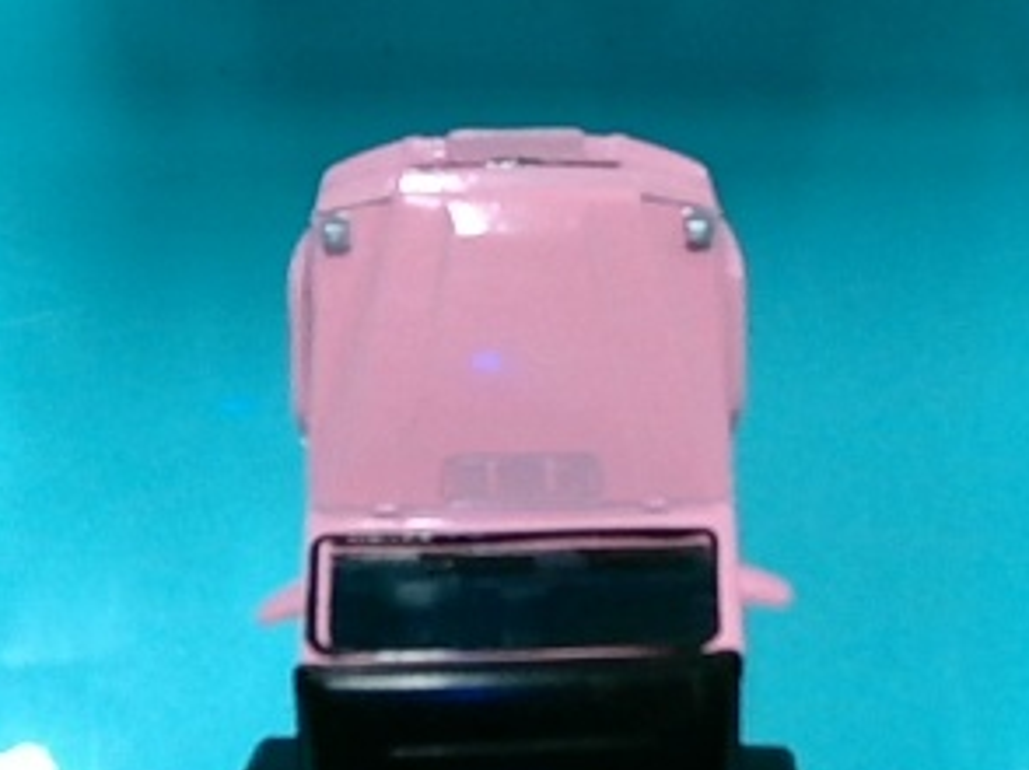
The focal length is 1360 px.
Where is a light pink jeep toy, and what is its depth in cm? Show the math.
Location: (516, 299)
Opposite edges: (517, 130), (527, 651)
Span in pixels = √((527 − 517)² + (651 − 130)²) = 521 px
Real span ≈ 5.4 cm
Depth = focal length × real span / span in pixels = 1360 × 5.4 / 521 = 14.1 cm
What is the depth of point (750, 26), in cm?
23.9
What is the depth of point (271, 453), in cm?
22.0
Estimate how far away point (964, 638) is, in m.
0.248
